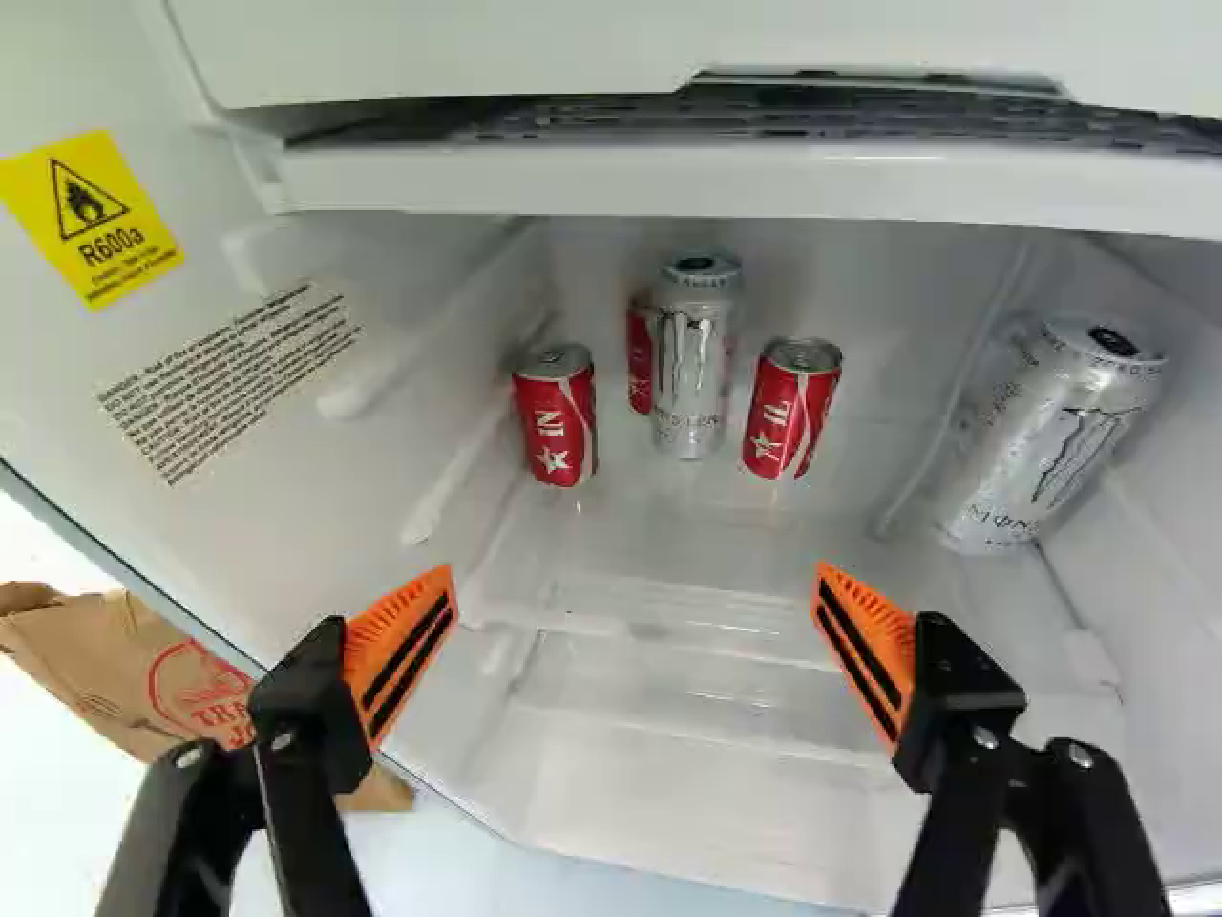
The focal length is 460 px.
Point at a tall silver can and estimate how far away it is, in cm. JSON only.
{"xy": [1079, 377], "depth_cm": 22.1}
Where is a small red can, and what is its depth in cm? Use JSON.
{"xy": [638, 306], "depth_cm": 37.5}
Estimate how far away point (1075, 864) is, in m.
0.083
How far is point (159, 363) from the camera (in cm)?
12.2
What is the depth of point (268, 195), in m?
0.142
